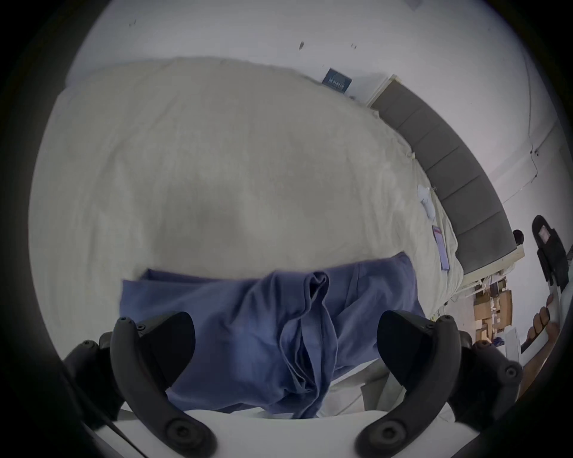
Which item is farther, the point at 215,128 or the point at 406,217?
the point at 406,217

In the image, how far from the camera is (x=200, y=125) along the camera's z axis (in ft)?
0.78

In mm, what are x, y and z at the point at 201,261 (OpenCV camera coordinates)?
(-95, 35, 170)

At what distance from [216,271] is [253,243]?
0.06m

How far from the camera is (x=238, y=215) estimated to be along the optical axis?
8.24 inches

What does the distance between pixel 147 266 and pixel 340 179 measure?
0.35 metres

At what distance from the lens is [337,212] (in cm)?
28.3

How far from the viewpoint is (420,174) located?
561 millimetres

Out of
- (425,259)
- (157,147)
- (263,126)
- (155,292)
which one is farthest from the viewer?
(425,259)

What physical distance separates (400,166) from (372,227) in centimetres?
39.3

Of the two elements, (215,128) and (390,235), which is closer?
(215,128)

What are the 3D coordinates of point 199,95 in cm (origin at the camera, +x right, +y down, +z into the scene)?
(-20.0, -30.9, 27.2)

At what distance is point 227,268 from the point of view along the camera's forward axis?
0.18 metres

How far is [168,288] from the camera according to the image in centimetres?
13.6

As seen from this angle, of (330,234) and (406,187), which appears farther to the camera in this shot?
(406,187)

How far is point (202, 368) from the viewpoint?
0.12 m

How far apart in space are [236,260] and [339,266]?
0.490 feet

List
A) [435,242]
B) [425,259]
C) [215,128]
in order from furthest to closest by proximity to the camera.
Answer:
[435,242] → [425,259] → [215,128]

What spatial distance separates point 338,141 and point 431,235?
0.43 meters

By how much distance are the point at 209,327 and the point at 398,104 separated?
1211 millimetres

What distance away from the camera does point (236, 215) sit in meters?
0.21

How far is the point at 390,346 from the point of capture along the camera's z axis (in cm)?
6.3

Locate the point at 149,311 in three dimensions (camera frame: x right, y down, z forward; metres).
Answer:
(-0.133, 0.080, 0.115)
